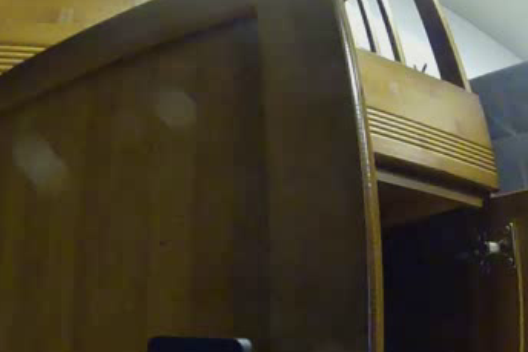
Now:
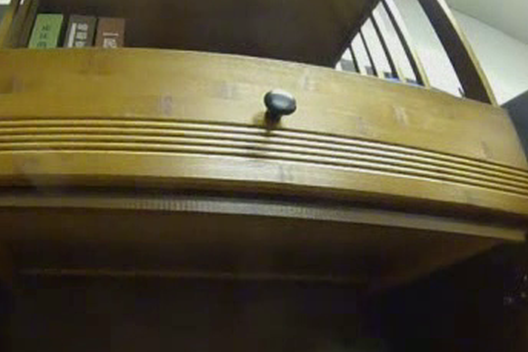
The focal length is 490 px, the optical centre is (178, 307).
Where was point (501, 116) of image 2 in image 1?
[472, 99]
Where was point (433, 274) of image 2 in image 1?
[391, 230]
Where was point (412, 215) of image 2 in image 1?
[392, 174]
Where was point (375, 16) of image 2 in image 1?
out of view
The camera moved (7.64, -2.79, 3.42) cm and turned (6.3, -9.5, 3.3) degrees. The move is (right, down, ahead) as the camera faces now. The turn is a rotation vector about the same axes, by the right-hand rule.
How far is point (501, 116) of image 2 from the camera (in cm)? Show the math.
Match in image 1: (472, 99)
Lens distortion: too large to triangulate
Estimated depth ≈ 41.3 cm
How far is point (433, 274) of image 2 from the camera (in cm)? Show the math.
Match in image 1: (391, 230)
Lens distortion: too large to triangulate
Estimated depth ≈ 56.9 cm
